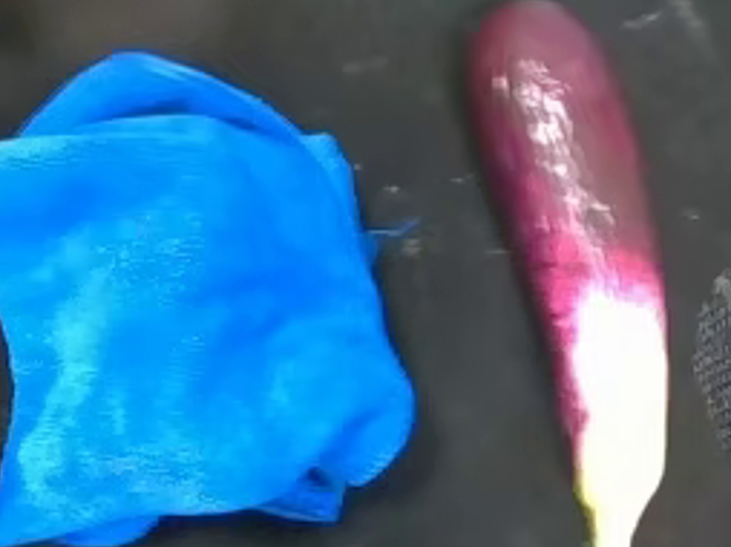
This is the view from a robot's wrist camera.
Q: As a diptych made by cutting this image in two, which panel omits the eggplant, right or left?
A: Left.
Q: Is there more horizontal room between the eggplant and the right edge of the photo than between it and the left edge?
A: No.
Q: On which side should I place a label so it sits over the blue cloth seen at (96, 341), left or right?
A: Left.
